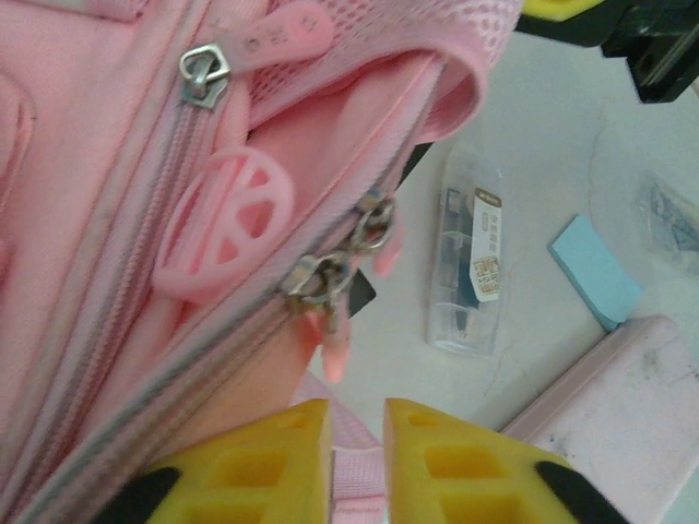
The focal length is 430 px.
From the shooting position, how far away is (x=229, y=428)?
7.7 cm

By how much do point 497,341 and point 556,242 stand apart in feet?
0.317

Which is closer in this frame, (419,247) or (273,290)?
(273,290)

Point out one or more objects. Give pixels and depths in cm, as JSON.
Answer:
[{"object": "white table", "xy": [547, 131], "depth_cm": 34.4}]

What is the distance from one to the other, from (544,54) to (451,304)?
266 millimetres

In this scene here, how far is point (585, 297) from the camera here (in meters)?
0.302

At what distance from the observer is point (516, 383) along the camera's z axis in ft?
0.840

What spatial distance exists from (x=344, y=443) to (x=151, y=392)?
0.492 ft

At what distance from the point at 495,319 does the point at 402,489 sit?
0.709 feet

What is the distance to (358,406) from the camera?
212 millimetres

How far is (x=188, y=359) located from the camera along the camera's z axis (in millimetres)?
66

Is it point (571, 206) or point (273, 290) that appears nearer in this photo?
point (273, 290)

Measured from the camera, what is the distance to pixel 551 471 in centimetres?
6.2

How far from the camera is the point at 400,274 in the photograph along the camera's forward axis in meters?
0.244

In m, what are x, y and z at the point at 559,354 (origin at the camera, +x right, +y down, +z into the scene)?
(0.137, 0.061, 0.279)

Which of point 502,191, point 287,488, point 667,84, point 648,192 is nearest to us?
point 287,488

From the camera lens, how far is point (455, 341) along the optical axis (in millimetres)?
246

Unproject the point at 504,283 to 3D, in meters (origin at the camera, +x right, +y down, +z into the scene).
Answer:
(0.099, 0.014, 0.274)
